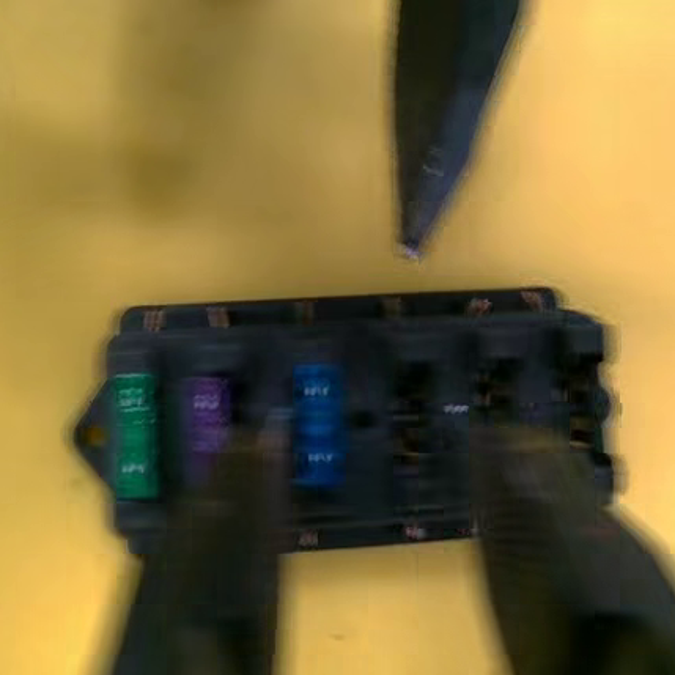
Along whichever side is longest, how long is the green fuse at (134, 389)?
Roughly 2.2 centimeters.

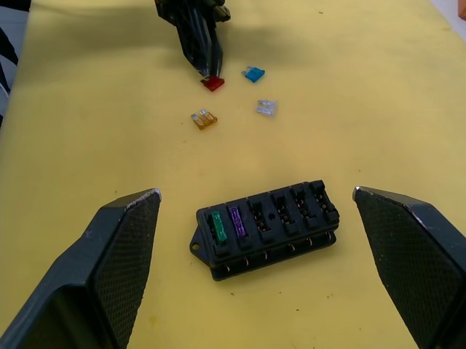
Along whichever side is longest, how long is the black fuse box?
Roughly 10.3 centimeters.

